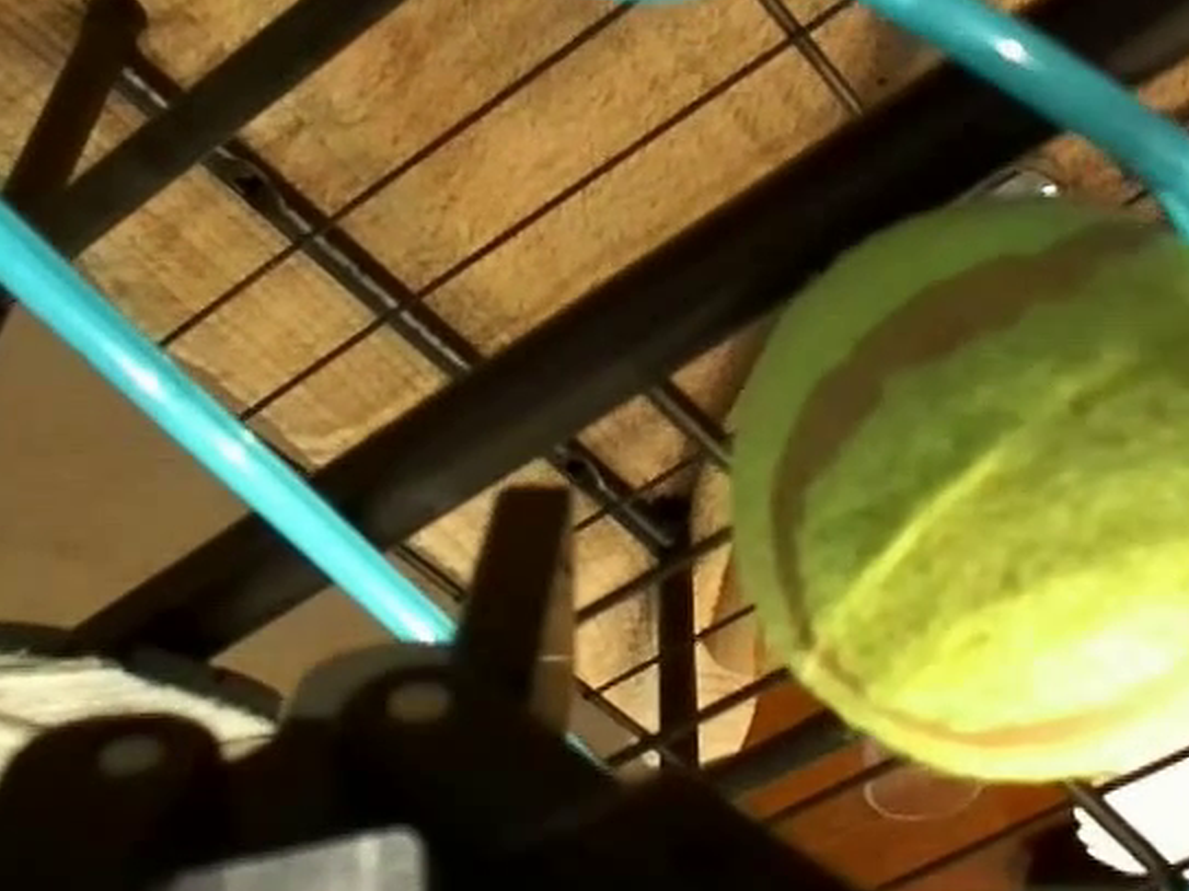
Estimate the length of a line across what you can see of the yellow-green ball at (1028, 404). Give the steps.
True size ≈ 6.0 cm
Opposite edges: (1028, 202), (1028, 778)
Size in pixels = 778 - 202 = 576 px
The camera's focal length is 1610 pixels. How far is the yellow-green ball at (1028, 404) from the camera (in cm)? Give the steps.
Depth = focal length × true size / size in pixels = 1610 × 6.0 / 576 = 16.8 cm
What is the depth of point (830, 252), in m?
0.19
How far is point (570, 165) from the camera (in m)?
0.55
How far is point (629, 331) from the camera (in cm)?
19.2
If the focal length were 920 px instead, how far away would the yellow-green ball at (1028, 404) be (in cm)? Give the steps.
Depth = focal length × true size / size in pixels = 920 × 6.0 / 576 = 9.6 cm
